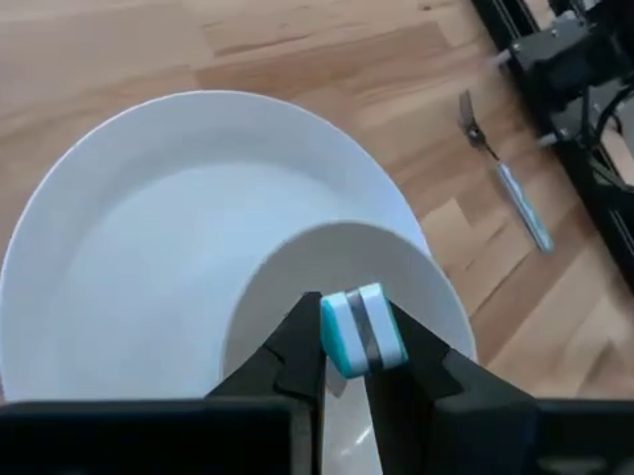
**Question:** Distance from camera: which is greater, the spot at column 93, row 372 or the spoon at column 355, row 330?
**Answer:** the spot at column 93, row 372

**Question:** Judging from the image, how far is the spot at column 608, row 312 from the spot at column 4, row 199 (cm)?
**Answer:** 56.9 centimetres

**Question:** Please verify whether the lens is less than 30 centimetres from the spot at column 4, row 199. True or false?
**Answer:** true

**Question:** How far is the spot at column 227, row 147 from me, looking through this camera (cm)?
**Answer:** 27.9 centimetres

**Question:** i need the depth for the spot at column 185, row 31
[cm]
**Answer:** 29.4 centimetres

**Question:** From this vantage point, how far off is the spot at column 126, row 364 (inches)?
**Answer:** 8.7 inches

